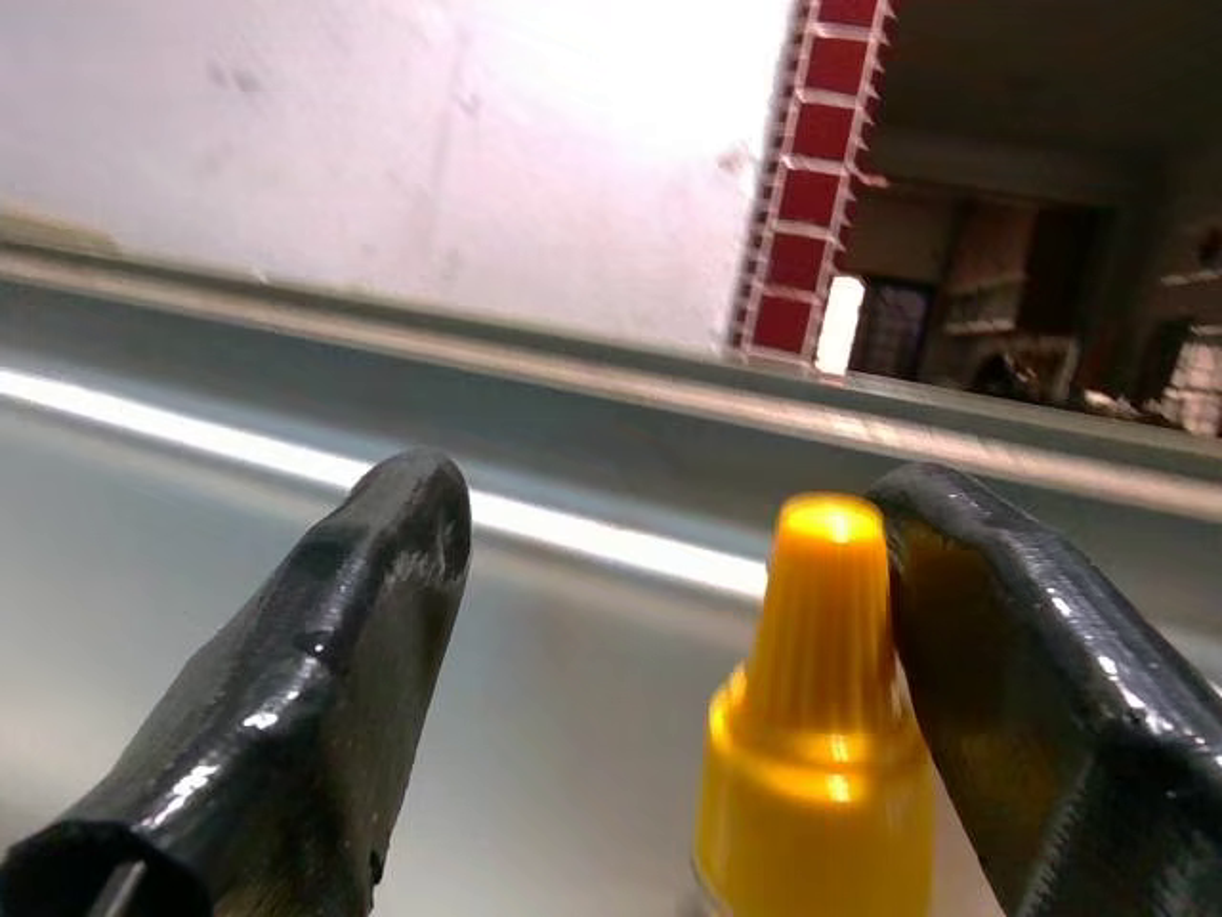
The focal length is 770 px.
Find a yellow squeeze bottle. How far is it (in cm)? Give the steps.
Pixel: (820, 765)
Edge pixels: (711, 704), (905, 704)
Size in pixels = 905 − 711 = 194 px
True size ≈ 2.2 cm
Depth = focal length × true size / size in pixels = 770 × 2.2 / 194 = 8.7 cm
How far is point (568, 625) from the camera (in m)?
0.144
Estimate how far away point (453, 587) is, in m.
0.093
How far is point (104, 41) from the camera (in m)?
0.828
